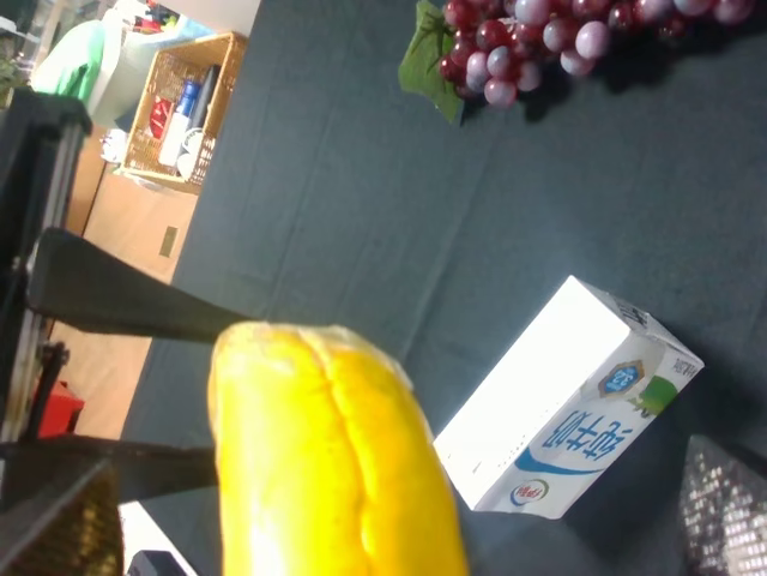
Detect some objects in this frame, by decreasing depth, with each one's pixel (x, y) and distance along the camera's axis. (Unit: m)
- wicker basket: [170, 66]; 1.476 m
- red grape bunch: [499, 51]; 0.437 m
- white milk carton: [592, 370]; 0.303 m

